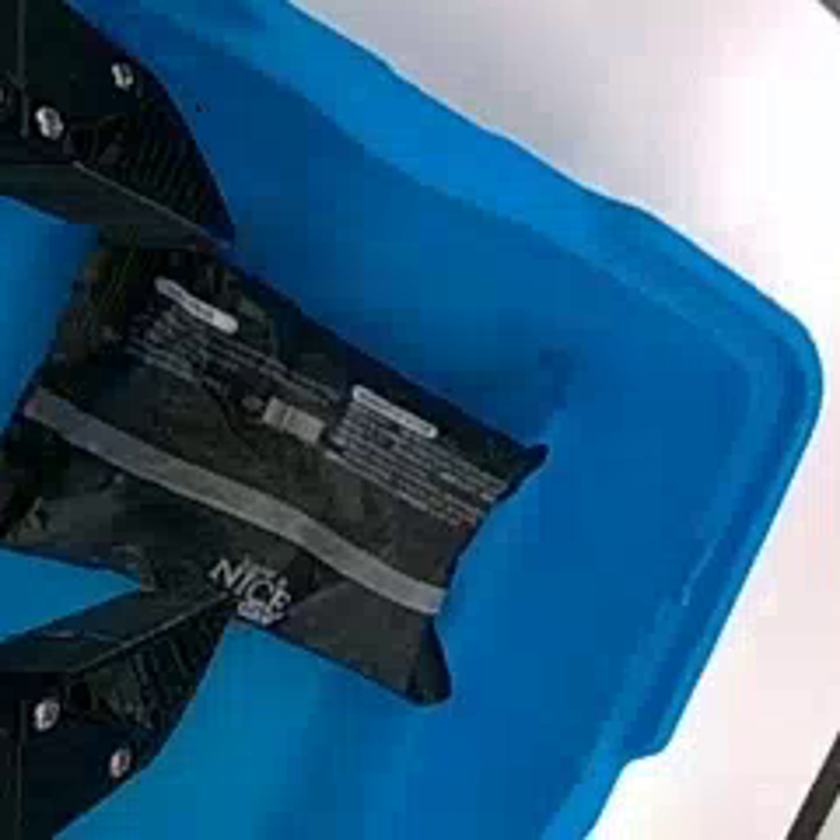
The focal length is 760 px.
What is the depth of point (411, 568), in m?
0.209
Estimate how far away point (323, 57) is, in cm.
14.3
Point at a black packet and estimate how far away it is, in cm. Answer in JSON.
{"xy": [225, 453], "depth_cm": 18.9}
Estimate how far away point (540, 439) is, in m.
0.243
